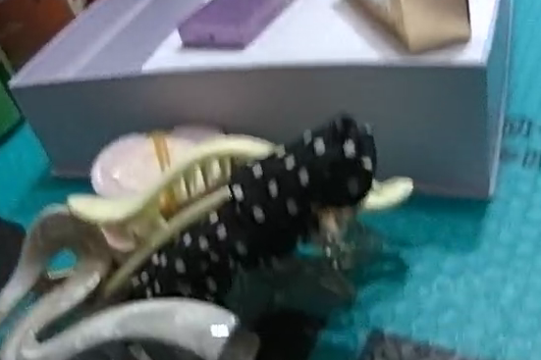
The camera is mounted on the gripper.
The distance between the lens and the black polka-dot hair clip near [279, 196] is 16 centimetres.
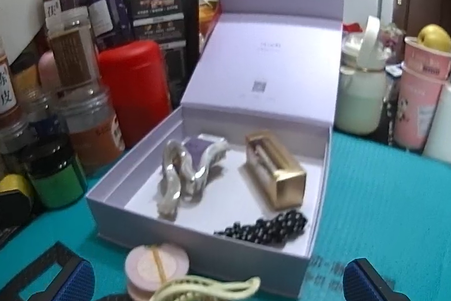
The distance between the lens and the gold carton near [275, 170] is 33 centimetres.
